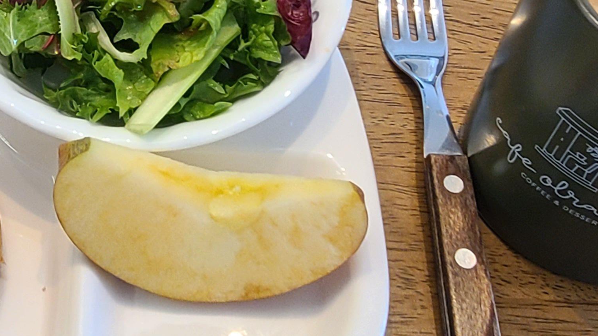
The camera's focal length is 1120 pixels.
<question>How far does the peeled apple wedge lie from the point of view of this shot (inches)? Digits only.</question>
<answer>11.5</answer>
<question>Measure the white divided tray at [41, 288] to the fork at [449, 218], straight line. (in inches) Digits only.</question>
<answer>4.4</answer>
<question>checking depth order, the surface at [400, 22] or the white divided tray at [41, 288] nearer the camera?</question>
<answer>white divided tray at [41, 288]</answer>
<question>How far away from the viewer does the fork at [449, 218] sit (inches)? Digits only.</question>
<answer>11.8</answer>
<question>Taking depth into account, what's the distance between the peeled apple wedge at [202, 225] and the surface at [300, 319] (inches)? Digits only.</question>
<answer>1.5</answer>
